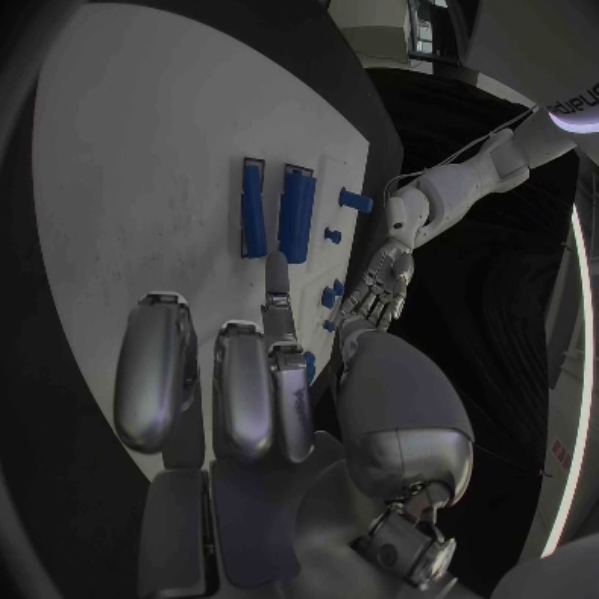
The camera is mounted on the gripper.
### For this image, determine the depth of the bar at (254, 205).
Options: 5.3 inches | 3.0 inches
5.3 inches

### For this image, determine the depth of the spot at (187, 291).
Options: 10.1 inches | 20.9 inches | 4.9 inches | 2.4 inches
4.9 inches

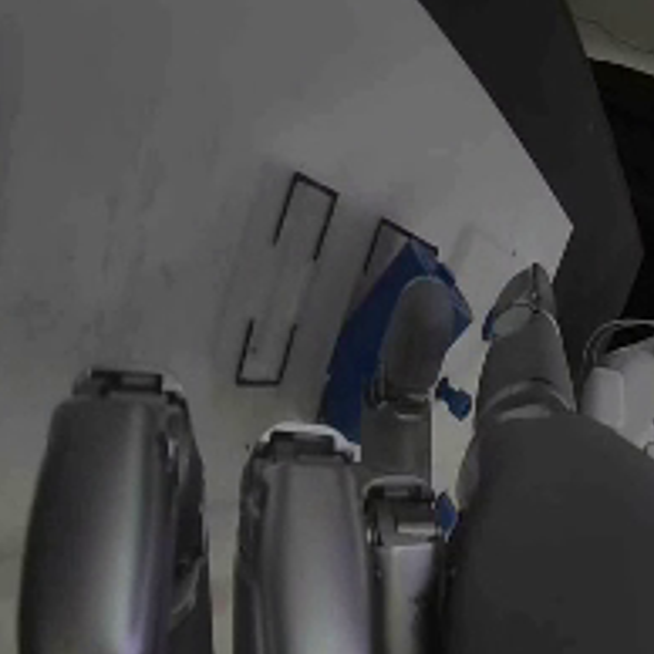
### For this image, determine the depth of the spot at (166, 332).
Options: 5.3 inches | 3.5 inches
5.3 inches

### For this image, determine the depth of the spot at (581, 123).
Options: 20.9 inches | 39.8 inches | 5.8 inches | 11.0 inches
11.0 inches

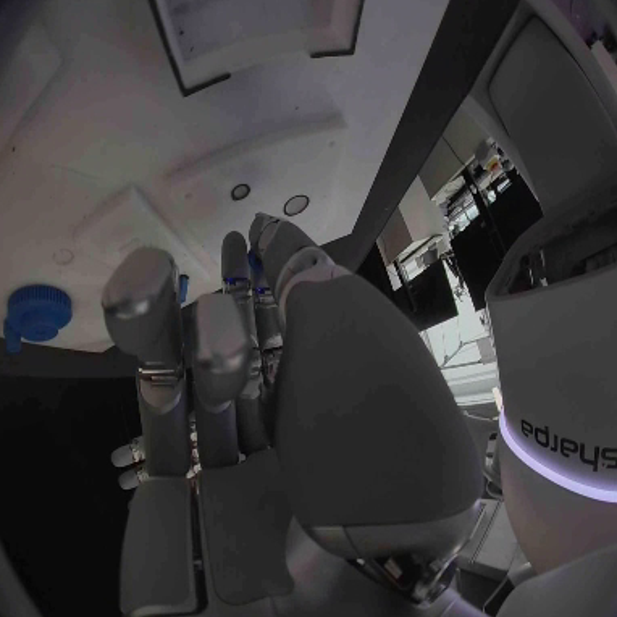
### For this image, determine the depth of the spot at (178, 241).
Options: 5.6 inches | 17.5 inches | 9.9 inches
5.6 inches

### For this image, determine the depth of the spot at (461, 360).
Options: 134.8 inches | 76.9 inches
134.8 inches

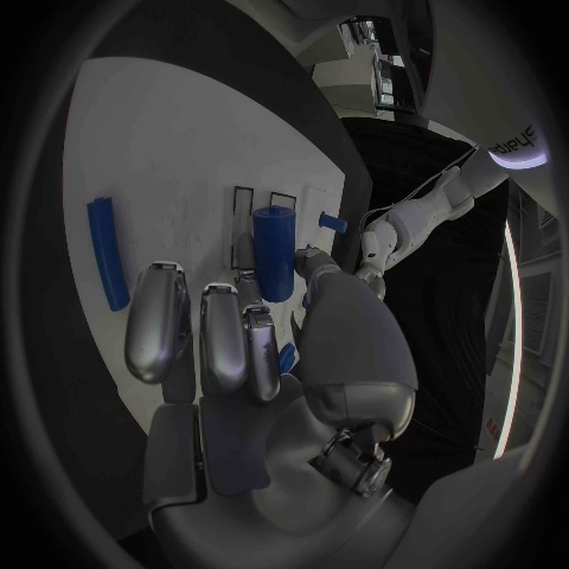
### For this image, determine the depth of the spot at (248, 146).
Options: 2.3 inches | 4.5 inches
4.5 inches

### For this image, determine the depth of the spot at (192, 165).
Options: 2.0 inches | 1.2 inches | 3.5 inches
3.5 inches

